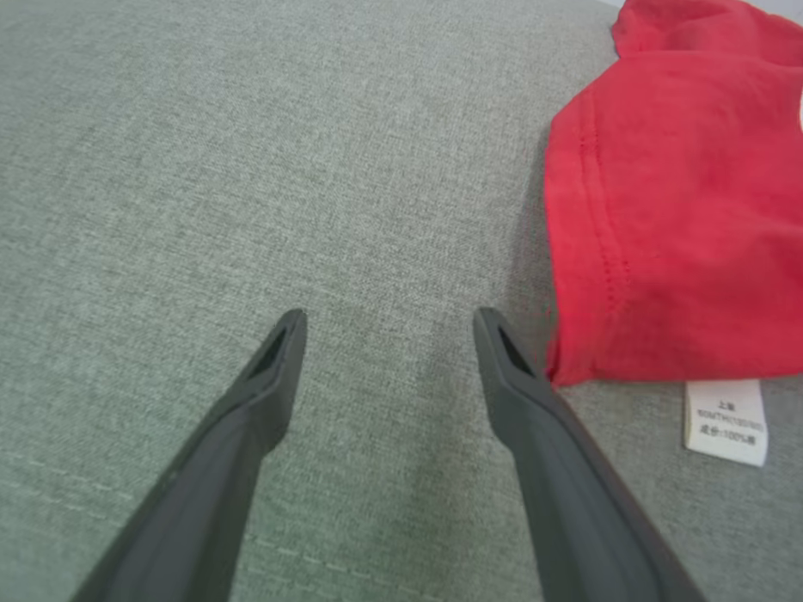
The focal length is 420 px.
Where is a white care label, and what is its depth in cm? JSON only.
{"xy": [726, 420], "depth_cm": 11.8}
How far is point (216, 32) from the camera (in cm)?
17.7
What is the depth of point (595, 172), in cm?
13.6
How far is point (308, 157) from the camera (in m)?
0.143
